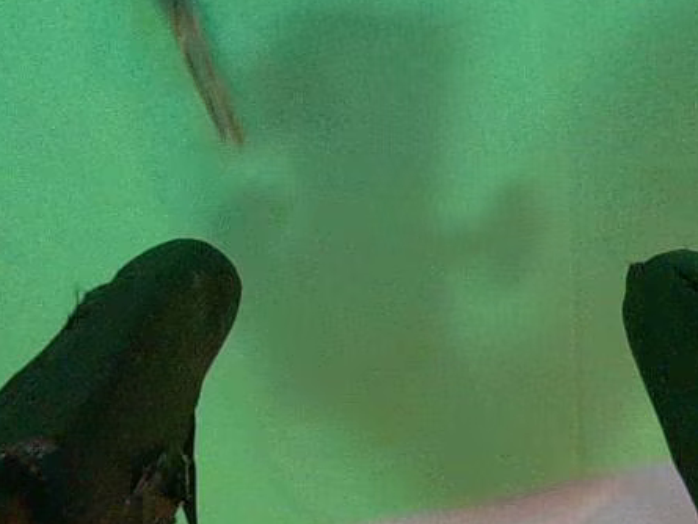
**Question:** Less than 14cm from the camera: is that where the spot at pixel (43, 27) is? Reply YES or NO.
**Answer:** NO

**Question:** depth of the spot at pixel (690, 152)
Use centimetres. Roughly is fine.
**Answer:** The depth is 23cm.

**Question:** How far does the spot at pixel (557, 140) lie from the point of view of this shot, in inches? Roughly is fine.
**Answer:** Its depth is about 9in.

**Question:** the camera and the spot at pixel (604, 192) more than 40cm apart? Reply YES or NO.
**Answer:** NO

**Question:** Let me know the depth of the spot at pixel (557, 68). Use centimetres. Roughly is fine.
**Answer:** It's roughly 21cm from the lens.

